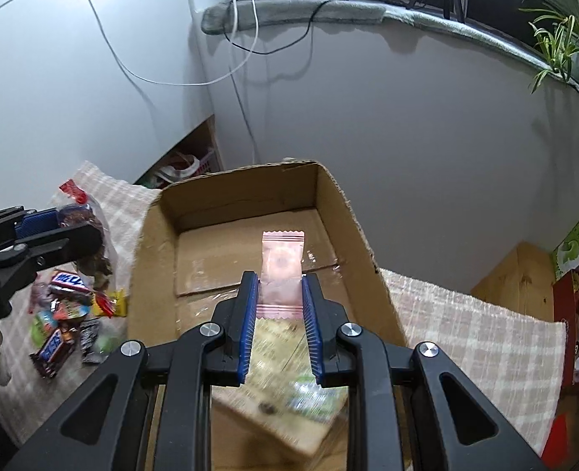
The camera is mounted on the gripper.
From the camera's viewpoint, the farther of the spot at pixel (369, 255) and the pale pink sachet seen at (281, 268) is the spot at pixel (369, 255).
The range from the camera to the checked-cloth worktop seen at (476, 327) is 188 mm.
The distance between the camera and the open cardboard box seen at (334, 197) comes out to 223 mm.
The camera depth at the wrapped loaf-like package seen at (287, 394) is 143 mm.
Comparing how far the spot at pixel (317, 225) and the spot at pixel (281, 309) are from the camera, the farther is the spot at pixel (317, 225).
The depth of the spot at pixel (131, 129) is 459 mm.
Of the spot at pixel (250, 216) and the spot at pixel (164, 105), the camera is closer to the spot at pixel (250, 216).
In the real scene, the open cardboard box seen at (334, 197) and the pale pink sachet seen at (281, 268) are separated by 118 mm, point to point.
